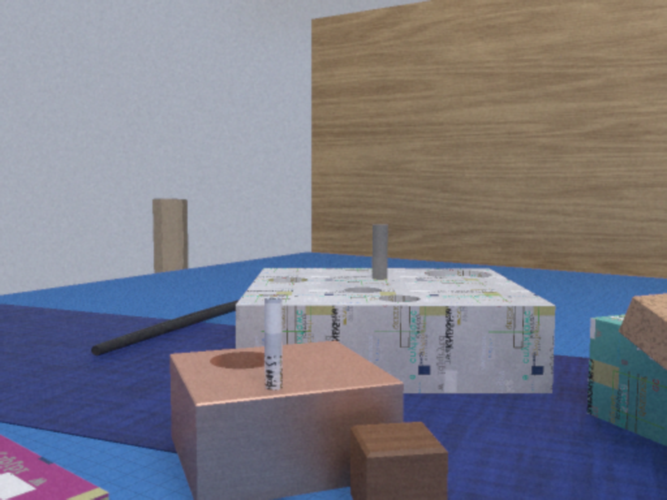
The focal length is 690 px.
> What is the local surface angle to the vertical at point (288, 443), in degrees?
0
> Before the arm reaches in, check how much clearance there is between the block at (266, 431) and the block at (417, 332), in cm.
3.6
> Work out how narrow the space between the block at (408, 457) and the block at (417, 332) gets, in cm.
11.1
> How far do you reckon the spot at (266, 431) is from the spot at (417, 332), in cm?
13.4
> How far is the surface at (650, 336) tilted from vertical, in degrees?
0
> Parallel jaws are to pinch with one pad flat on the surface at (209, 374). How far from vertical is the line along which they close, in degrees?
0
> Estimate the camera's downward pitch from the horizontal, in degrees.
6
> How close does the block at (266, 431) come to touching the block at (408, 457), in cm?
0.7
